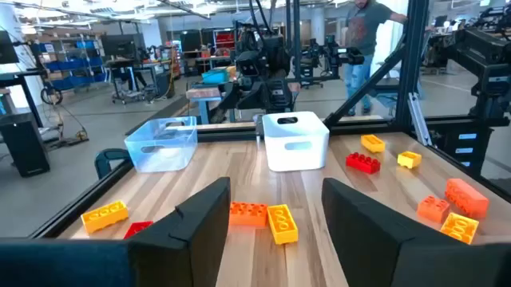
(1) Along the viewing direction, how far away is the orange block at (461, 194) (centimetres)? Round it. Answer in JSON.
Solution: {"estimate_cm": 40}
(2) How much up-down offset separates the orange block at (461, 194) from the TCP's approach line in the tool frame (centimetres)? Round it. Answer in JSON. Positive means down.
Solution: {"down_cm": 15}
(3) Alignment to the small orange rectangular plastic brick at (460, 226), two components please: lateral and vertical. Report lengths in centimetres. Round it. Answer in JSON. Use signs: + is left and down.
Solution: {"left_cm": -25, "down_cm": 16}
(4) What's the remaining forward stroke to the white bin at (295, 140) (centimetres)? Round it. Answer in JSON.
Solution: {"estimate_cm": 41}
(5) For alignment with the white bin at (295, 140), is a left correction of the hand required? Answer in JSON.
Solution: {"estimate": false}
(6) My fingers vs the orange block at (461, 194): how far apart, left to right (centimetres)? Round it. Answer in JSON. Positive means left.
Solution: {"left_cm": -31}
